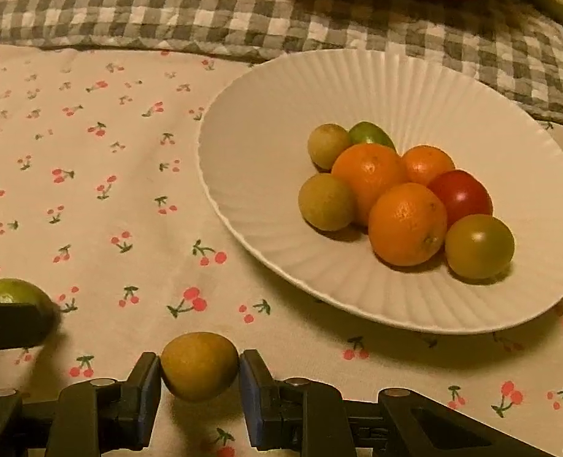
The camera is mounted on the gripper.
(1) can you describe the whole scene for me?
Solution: a black gripper is holding a small yellowish-brown round fruit above a table covered with a cherry-print cloth. nearby is a pale, ridged plate with a handful of orange, red, green and yellowish round fruits on it. a checkered cloth runs along the back, and part of a green round item shows at the left edge.
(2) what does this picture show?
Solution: a gripper holding a small round fruit next to a pale plate of colorful fruits on a patterned tablecloth.
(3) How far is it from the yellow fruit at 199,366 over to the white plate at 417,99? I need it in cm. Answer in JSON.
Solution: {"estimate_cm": 23.4}
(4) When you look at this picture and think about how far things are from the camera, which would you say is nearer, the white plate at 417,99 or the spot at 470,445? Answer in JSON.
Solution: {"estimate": "spot at 470,445"}
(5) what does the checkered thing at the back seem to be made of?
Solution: it looks like quilted fabric.
